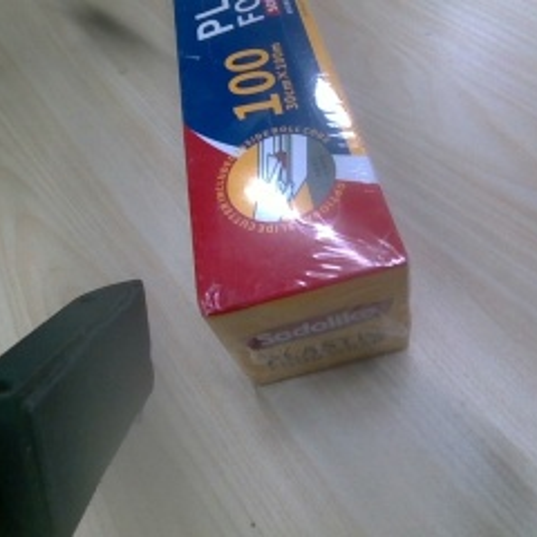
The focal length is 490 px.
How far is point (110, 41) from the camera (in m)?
0.28
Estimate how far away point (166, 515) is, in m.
0.14
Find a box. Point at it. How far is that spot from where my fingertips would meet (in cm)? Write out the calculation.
Where the fingertips would meet: at (364, 296), depth ≈ 11.2 cm
Box: at (300, 269), depth ≈ 11.6 cm
Forward = object depth - fingertip depth = 11.6 - 11.2 = 0.4 cm
Right of the fingertips ≈ -1.5 cm
Down from the fingertips ≈ -0.6 cm
Straight-line distance = √(forward² + right² + down²) = √(0.4² + (-1.5)² + (-0.6)²) = 1.7 cm
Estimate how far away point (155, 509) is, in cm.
13.9
